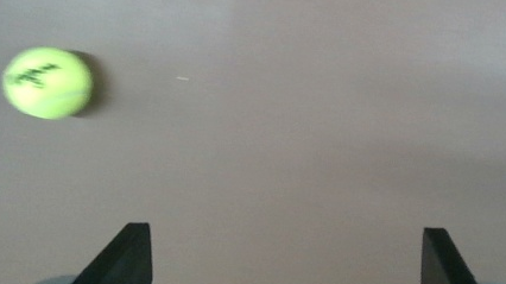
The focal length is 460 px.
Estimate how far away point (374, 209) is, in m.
0.50
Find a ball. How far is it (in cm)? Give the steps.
Location: (46, 80)
Opposite edges: (47, 48), (47, 118)
Apparent size = 118 - 48 = 70 px
Real size ~ 6.6 cm
Distance = focal length * real size / apparent size = 460 * 6.6 / 70 = 43.4 cm
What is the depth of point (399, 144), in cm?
49.1
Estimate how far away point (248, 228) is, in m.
0.50
